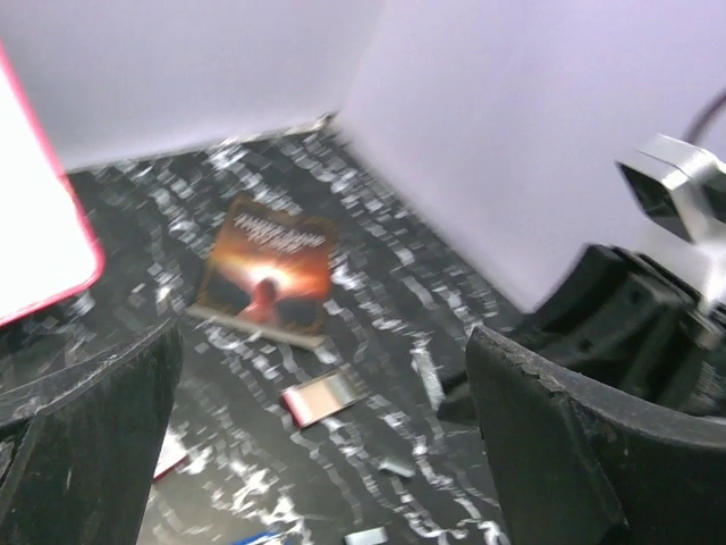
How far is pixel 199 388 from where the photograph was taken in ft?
1.480

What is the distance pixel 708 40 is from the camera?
57.6 centimetres

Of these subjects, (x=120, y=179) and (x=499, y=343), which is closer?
(x=499, y=343)

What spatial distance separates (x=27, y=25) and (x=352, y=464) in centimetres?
53.2

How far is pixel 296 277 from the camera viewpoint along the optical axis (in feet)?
1.916

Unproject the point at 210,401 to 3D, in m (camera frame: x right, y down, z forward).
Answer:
(-0.143, 0.120, 0.447)

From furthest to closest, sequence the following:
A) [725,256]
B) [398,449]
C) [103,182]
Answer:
[103,182] → [398,449] → [725,256]

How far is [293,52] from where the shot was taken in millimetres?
744

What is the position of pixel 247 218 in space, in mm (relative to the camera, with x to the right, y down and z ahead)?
(-150, -70, 631)

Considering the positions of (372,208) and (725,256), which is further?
(372,208)

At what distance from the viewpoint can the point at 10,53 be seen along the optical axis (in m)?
0.461

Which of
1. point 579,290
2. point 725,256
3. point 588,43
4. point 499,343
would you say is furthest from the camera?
point 588,43

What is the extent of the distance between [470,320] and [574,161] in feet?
0.866

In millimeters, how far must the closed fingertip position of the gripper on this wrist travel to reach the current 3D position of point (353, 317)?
453

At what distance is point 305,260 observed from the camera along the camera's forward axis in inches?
24.03

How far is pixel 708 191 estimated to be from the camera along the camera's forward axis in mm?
221

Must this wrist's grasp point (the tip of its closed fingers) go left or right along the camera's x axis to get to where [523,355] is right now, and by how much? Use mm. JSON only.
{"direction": "right", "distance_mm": 51}

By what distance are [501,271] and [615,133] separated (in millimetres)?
260

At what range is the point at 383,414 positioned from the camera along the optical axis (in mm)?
521

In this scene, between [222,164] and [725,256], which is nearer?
[725,256]

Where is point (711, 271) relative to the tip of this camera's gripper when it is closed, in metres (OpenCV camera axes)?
(0.171, -0.019, 0.083)

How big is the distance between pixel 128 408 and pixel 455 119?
0.763 meters

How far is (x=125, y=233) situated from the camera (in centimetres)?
54.0

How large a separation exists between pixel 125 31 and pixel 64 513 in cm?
58.8

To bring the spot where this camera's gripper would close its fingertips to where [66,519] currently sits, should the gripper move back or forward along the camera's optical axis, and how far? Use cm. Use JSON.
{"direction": "back", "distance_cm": 6.7}

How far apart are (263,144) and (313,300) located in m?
0.332

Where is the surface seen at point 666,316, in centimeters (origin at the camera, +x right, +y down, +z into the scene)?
(13.7, 2.0, 23.0)
